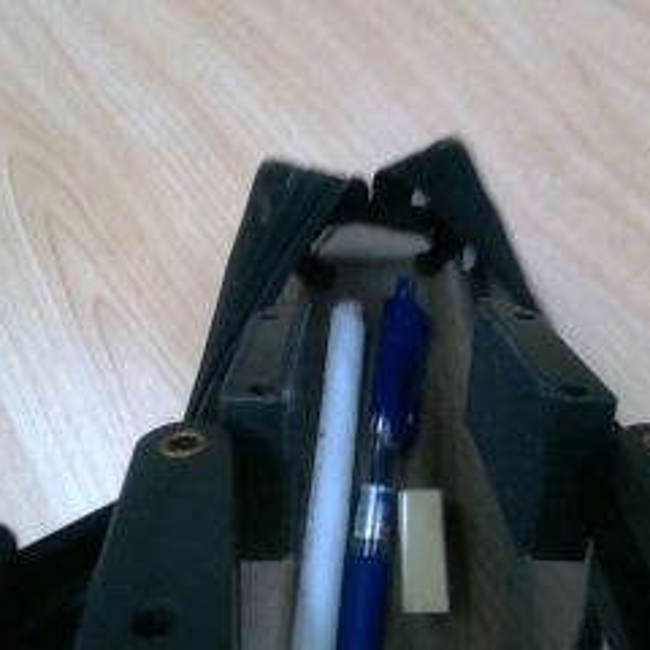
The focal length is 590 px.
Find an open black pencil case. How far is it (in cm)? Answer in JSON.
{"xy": [356, 215], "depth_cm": 19.9}
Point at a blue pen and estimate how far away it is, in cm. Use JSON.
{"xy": [391, 407], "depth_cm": 18.6}
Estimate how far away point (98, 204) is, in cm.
24.4
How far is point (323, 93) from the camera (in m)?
0.26
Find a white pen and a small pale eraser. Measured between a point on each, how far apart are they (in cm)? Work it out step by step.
White pen: pixel (334, 434), depth ≈ 18.0 cm
Small pale eraser: pixel (423, 551), depth ≈ 16.8 cm
Offset in the image plane ≈ 4.0 cm
Depth offset = 18.0 - 16.8 = 1.2 cm
Distance = √(offset in the image plane² + depth offset²) = √(4.0² + 1.2²) = 4.2 cm
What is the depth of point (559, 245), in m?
0.22
